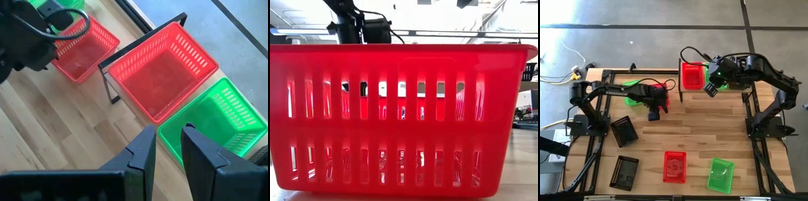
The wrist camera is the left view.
[request] What distance is the green basket at pixel (x=216, y=126) from the camera at?
[reply] The camera is separated from the green basket at pixel (x=216, y=126) by 32.5 centimeters.
[request] What is the direct line distance between the spot at (x=238, y=146) and the green basket at pixel (x=216, y=126)?
[reply] From the spot at (x=238, y=146) to the green basket at pixel (x=216, y=126) it is 5.2 centimeters.
[request] Please tell me the depth of the spot at (x=45, y=74) as seen from the camera.
[reply] The camera is separated from the spot at (x=45, y=74) by 48.7 centimeters.
[request] I need to know: is the spot at (x=19, y=60) over 60 centimeters from the camera? Reply YES or NO.
[reply] NO.
[request] Give me the range from the camera to the spot at (x=262, y=102).
[reply] Along the camera's viewing axis, the spot at (x=262, y=102) is 152.3 centimeters out.
[request] How far does the camera sit from the spot at (x=82, y=63)?
[reply] From the look of it, the spot at (x=82, y=63) is 50.5 centimeters from the camera.
[request] Estimate how far from the lens the spot at (x=204, y=69) is.
[reply] The z-distance from the camera to the spot at (x=204, y=69) is 32.4 centimeters.
